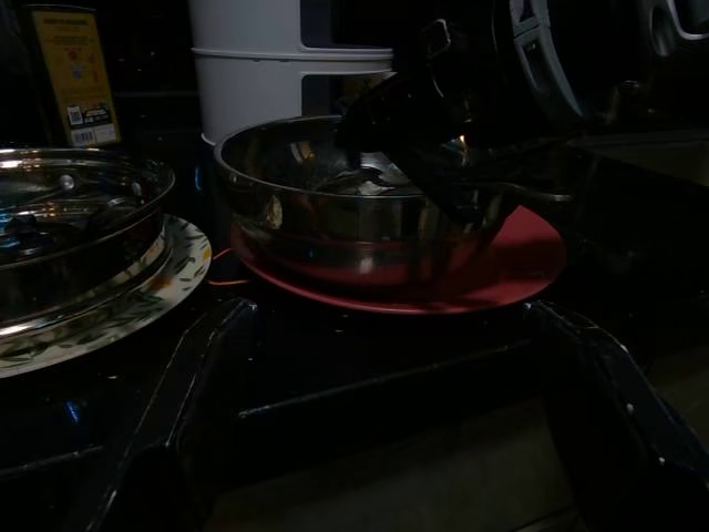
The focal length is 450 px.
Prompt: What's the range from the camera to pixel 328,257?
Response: 22.2 centimetres.

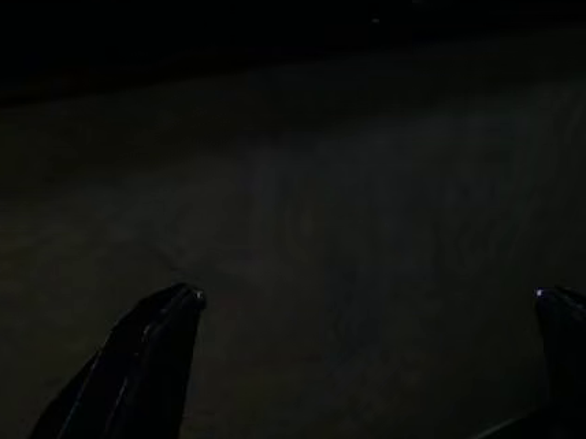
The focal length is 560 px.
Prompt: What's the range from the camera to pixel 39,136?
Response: 24.0 centimetres.

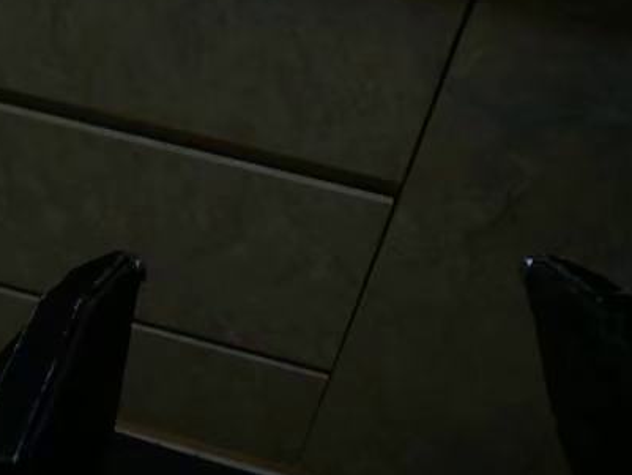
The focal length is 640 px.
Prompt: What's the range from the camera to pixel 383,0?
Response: 32.8 centimetres.

